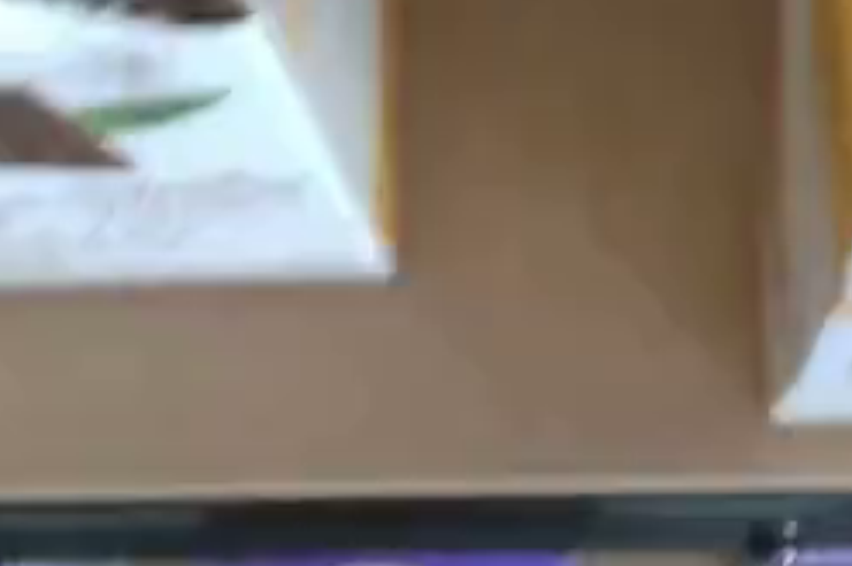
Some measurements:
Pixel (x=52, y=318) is 0.000 meters above the shelf.
